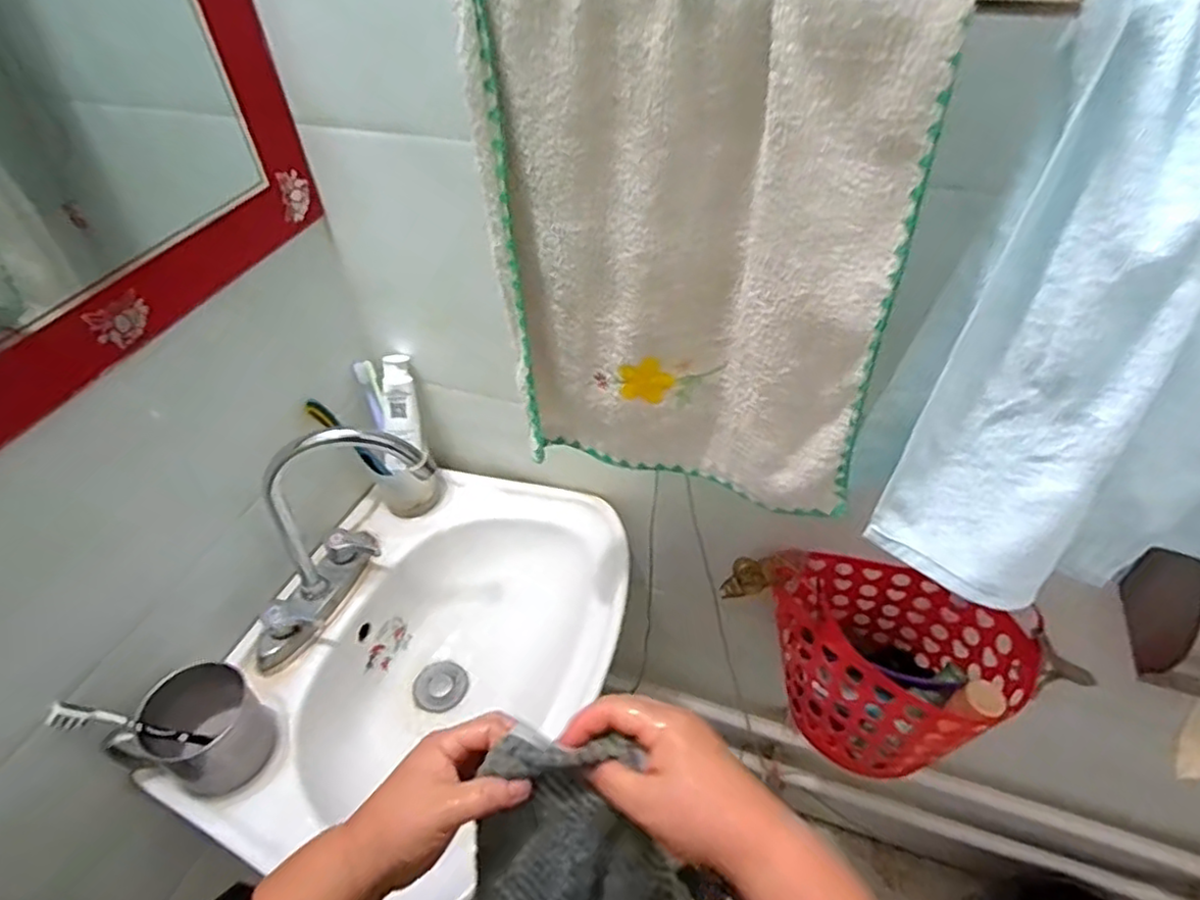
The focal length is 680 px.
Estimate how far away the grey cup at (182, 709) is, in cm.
62.1
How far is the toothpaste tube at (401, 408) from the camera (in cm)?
81.9
